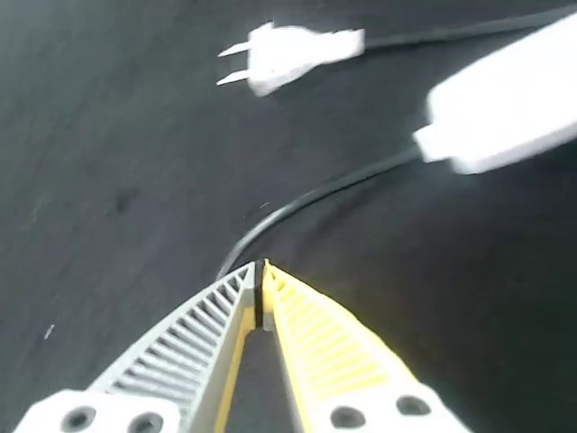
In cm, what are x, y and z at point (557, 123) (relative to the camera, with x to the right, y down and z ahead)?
(7.8, -2.4, 11.4)

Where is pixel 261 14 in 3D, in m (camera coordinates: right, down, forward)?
(-0.007, -0.084, 0.178)

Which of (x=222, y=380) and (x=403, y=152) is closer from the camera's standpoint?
(x=222, y=380)

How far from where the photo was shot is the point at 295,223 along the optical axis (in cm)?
15.5

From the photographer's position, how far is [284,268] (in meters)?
0.15

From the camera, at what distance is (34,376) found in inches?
7.17

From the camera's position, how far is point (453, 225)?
13.8 centimetres

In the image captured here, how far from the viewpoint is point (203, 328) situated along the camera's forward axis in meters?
0.10

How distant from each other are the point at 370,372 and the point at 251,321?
4.2cm

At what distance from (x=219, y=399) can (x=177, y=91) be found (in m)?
0.14

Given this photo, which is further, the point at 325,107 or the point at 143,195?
the point at 143,195

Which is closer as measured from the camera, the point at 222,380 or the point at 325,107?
the point at 222,380

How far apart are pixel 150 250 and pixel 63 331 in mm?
54

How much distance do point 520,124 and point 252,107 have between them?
0.10 m

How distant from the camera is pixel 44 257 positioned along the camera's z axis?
192 mm

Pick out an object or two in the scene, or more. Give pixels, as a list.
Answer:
- curved black cord [305,200]

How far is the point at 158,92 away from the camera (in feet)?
0.62

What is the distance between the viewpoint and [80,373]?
0.17m
